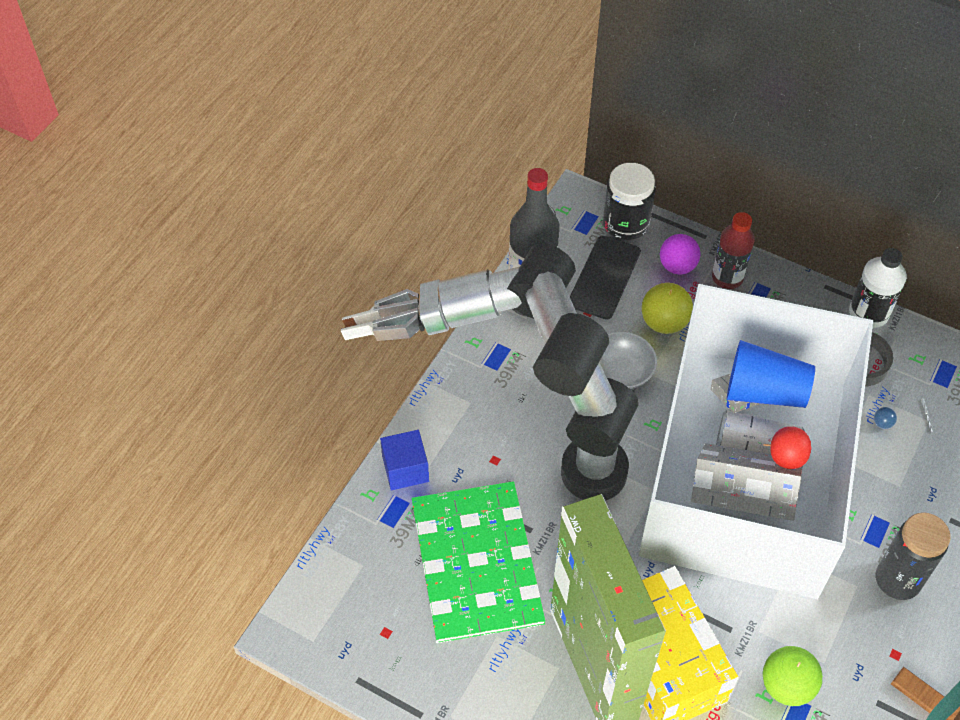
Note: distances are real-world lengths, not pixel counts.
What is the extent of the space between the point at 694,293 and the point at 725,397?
10.16 inches

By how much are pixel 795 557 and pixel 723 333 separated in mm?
408

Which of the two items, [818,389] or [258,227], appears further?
[258,227]

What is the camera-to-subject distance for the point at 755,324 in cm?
203.7

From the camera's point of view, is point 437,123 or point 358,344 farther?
point 437,123

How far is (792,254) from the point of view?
7.857ft

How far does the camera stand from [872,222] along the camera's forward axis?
223.7cm

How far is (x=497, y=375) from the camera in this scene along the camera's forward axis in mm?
2111

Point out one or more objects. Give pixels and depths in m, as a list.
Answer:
- box [604,612]: 1.575 m

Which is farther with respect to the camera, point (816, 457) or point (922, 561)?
point (816, 457)

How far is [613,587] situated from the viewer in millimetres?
1567

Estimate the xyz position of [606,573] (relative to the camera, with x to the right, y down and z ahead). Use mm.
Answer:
(150, 253, 1577)

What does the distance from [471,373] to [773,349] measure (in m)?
0.474

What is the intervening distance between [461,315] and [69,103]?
1807 mm

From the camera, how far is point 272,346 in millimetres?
2934

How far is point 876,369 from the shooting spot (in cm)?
211.9

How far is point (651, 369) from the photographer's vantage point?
2.093 m

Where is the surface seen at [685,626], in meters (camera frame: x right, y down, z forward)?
(0.273, 0.354, 1.772)
